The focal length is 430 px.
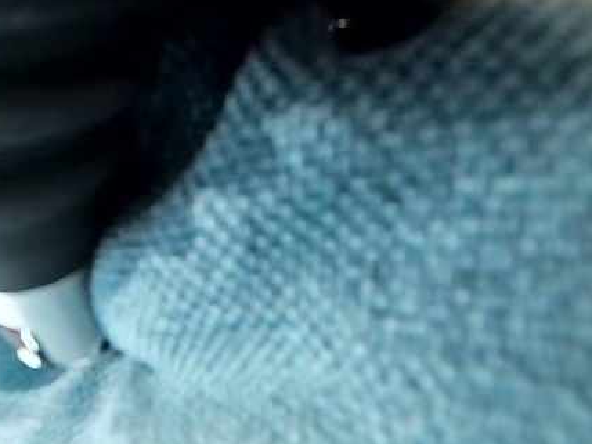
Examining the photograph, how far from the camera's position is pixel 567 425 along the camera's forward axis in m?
0.042

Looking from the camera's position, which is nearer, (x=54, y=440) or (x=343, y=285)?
(x=343, y=285)

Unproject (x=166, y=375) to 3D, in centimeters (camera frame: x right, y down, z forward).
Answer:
(-2.4, 2.8, 7.7)

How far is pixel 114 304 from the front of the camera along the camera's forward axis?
7.8cm

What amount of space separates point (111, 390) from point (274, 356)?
4.5cm

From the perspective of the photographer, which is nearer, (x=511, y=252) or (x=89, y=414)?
(x=511, y=252)

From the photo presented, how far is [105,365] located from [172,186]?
0.164ft

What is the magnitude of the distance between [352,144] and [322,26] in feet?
0.054

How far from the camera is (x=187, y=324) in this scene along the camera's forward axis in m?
0.068

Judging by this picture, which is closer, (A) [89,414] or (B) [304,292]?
(B) [304,292]

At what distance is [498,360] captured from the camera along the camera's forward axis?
0.046 meters

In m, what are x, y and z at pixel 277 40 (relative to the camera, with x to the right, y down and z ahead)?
(-0.003, -0.023, 0.057)

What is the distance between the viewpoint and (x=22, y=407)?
9.5 centimetres

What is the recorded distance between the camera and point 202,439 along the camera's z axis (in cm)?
7.1

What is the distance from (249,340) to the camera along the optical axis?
65 millimetres

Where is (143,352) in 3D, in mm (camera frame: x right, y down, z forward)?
(-28, 24, 77)

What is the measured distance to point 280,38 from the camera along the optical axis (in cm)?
5.7

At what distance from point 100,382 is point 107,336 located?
11 millimetres

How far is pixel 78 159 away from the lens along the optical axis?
0.063 meters

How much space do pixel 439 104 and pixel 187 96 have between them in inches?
1.40
